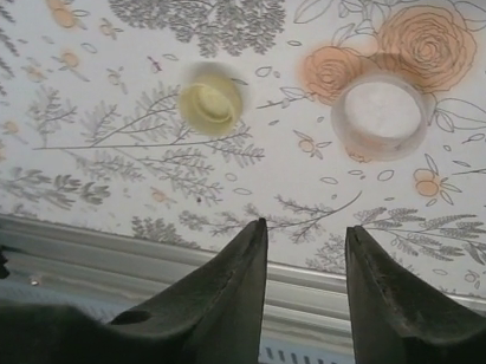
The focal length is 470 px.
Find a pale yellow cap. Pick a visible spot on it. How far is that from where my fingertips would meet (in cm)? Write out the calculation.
Where the fingertips would meet: at (305, 231), depth ≈ 14.9 cm
Pale yellow cap: at (209, 103), depth ≈ 23.9 cm
Ahead = object depth - fingertip depth = 23.9 - 14.9 = 9.0 cm
Right of the fingertips ≈ -5.0 cm
Down from the fingertips ≈ -5.4 cm
Distance = √(ahead² + right² + down²) = √(9.0² + (-5.0)² + (-5.4)²) = 11.6 cm
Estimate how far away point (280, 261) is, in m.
0.304
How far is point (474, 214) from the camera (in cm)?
23.3
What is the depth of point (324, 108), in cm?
22.1
